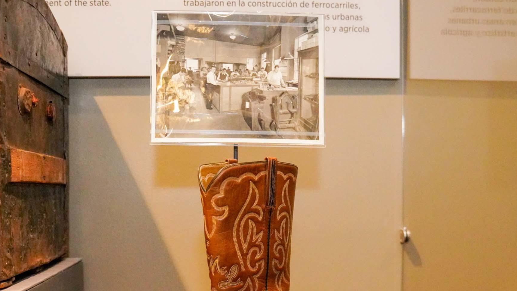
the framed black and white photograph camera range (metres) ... 1.36
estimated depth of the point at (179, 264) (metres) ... 1.61
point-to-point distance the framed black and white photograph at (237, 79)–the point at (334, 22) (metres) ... 0.29
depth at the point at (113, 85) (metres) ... 1.57
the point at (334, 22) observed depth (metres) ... 1.56
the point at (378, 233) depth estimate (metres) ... 1.62
